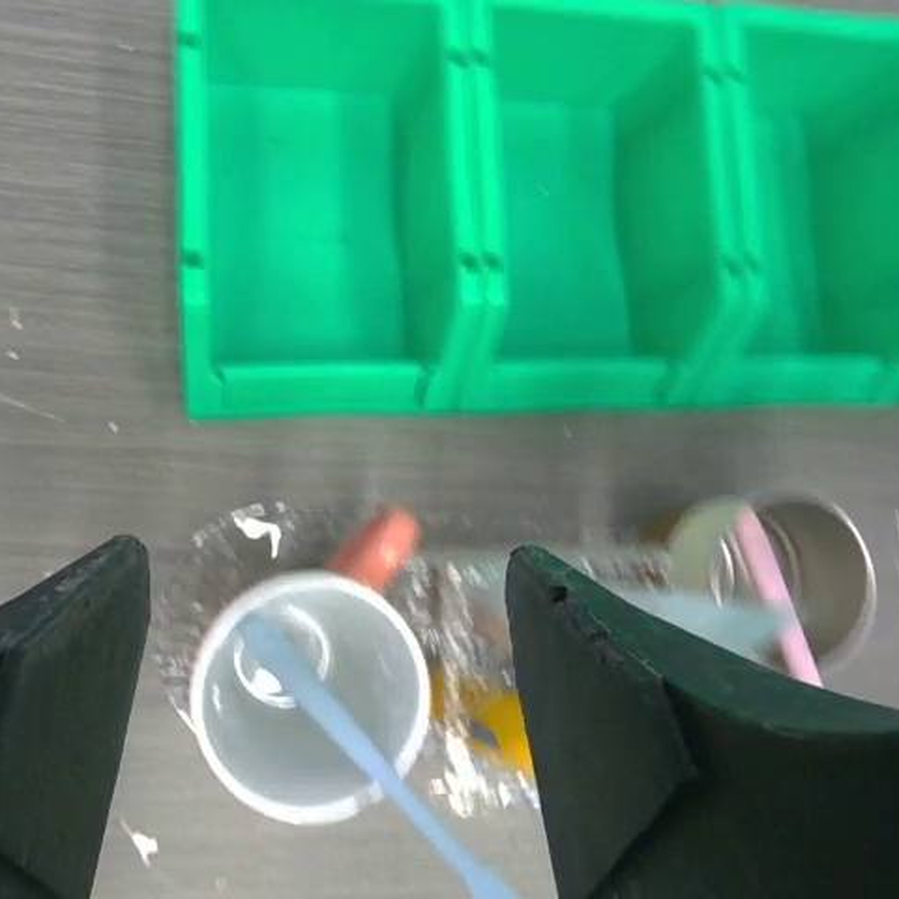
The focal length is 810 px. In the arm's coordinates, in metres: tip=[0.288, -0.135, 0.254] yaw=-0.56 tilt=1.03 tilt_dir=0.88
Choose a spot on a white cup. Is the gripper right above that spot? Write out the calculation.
White cup: at (276, 759)
Where the gripper would land: (229, 563)
Error right in the picture ≈ 0.011 m
Error up in the picture ≈ -0.070 m
Picture right, in the arm's axes = (cos(yaw), sin(yaw)) = (cos(-0.56), sin(-0.56)) = (0.847, -0.531)
Picture up, in the arm's axes = (-sin(yaw), cos(yaw)) = (0.531, 0.847)
Move = error right × picture right + error up × picture up = 0.011 × (0.847, -0.531) + (-0.070) × (0.531, 0.847) = (-0.028, -0.065) m
Target = tip + move = (0.288, -0.135) + (-0.028, -0.065) = (0.260, -0.200) m
Length of the move = √((-0.028)² + (-0.065)²) = 0.071 m
Lined up (within 0.02 m)? 0.071 ≥ 0.02, so no
